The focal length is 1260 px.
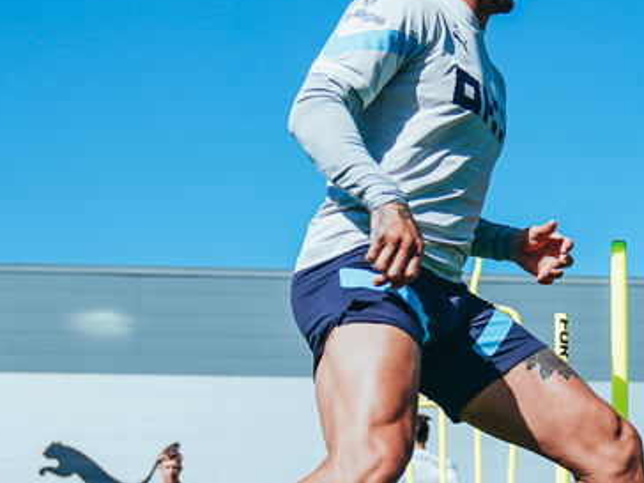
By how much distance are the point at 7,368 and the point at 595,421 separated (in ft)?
106

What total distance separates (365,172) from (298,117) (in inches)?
9.6

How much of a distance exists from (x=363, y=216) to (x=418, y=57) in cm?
40

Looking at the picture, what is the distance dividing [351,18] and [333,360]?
31.1 inches

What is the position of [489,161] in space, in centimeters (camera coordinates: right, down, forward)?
(41, -20, 312)

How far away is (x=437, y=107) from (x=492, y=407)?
733 millimetres

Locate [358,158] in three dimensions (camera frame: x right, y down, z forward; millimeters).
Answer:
(79, -176, 2704)

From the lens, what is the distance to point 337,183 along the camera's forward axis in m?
2.71

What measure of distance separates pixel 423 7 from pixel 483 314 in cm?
74

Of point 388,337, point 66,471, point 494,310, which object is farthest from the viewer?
point 66,471

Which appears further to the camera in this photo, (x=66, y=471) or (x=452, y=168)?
(x=66, y=471)

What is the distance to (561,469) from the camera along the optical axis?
336cm

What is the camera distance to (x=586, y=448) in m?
2.94

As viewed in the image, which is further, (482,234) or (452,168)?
(482,234)

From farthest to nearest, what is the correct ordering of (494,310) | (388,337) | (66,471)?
(66,471) > (494,310) > (388,337)

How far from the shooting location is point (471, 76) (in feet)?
9.91

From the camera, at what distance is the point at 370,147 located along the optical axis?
2966 millimetres

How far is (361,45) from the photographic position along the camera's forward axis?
9.34ft

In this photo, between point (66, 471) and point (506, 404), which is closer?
point (506, 404)

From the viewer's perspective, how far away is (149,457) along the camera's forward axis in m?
33.0

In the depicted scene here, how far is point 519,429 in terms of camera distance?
9.89ft

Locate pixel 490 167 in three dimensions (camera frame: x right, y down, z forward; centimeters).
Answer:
(42, -19, 313)

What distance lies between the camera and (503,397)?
3012 millimetres
